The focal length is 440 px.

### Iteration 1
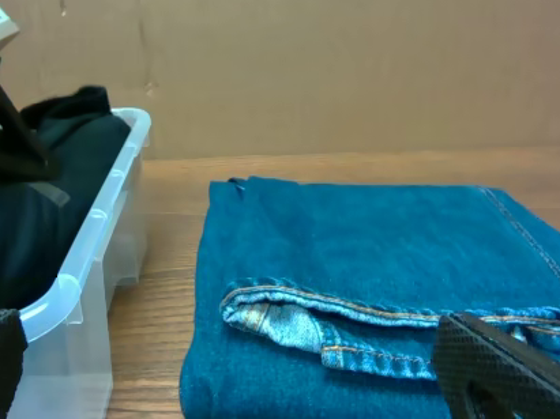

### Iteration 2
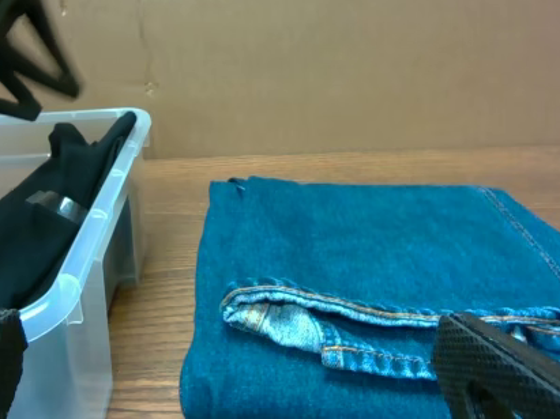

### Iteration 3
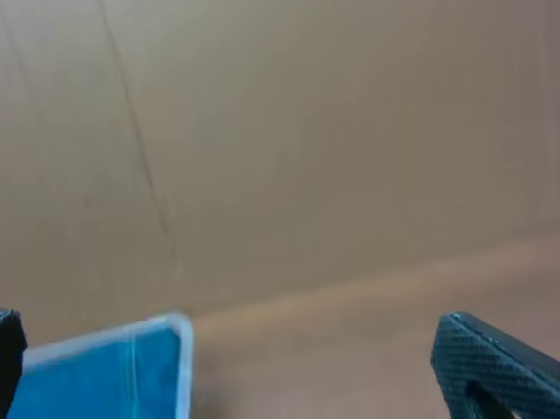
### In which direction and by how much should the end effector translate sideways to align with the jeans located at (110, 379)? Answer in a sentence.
It comes to 116 mm to the left.

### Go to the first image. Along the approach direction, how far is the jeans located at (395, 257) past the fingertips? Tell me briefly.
208 mm or so.

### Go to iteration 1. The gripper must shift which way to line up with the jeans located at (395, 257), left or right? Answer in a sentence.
Pretty sure it's right.

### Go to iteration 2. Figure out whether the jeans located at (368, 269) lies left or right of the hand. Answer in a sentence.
I'm going with right.

